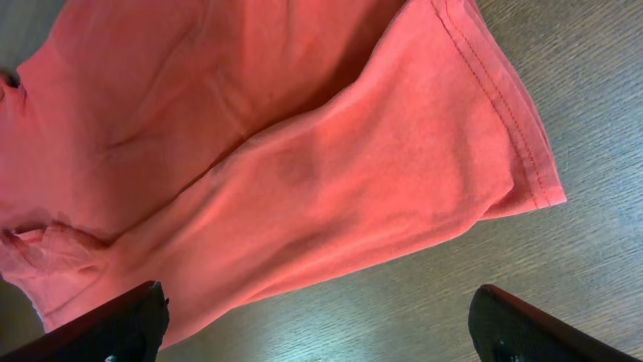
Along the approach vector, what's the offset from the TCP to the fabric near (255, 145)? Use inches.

Approx. 7.3 inches.

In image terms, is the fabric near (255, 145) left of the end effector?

yes

